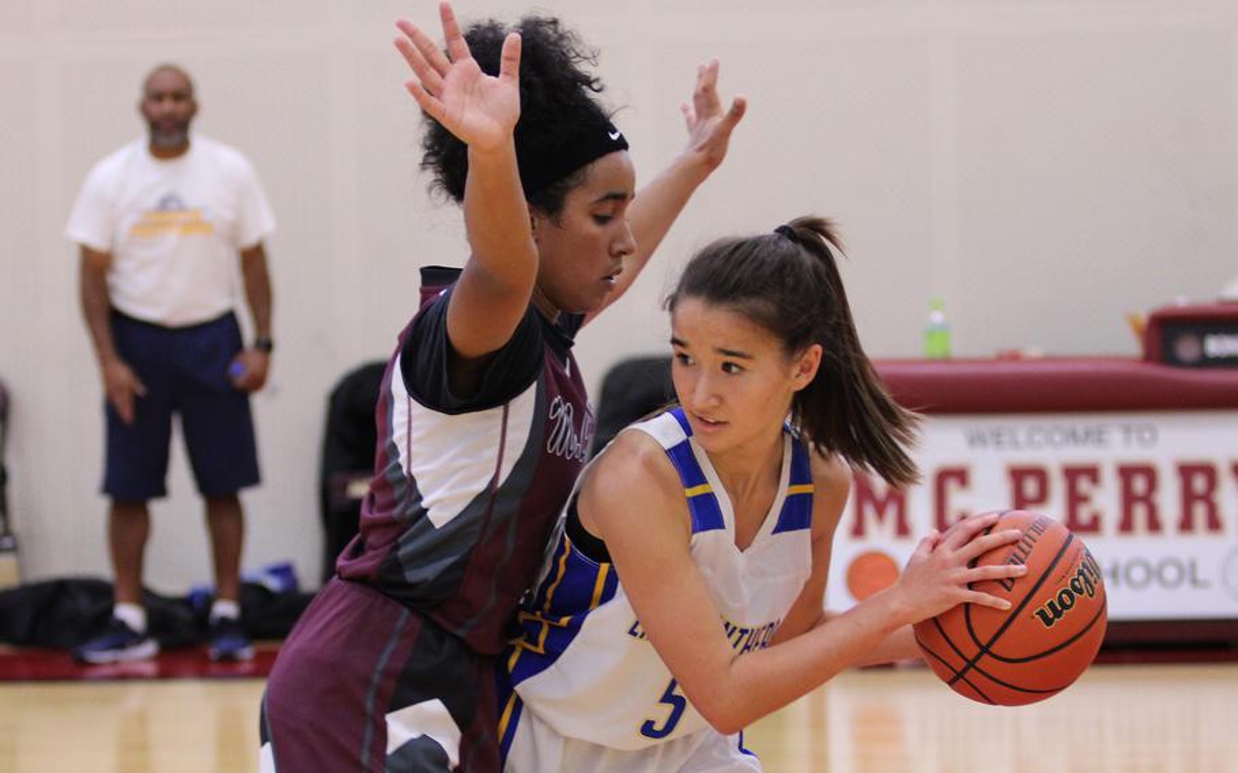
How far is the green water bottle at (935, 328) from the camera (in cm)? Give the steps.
Endpoints: (937, 298), (937, 359)
True size ~ 23.7 cm
Size in pixels = 359 - 298 = 61 px
Focal length ~ 3280 px
Distance from the camera = focal length * true size / size in pixels = 3280 * 23.7 / 61 = 1274.4 cm
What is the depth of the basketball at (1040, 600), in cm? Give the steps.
Endpoints: (1081, 539), (961, 696)
True size ~ 28.5 cm
Size in pixels = sqrt((1081 - 961)**2 + (696 - 539)**2) = 198 px
Distance from the camera = focal length * true size / size in pixels = 3280 * 28.5 / 198 = 472.1 cm
